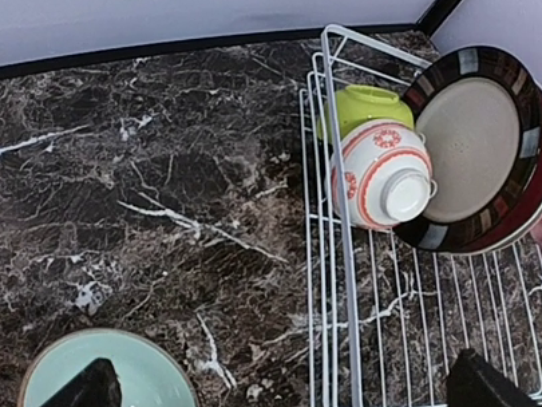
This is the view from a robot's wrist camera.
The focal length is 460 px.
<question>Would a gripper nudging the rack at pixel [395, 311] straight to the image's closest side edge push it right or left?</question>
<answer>Right</answer>
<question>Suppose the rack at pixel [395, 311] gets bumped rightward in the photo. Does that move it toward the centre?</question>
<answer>No</answer>
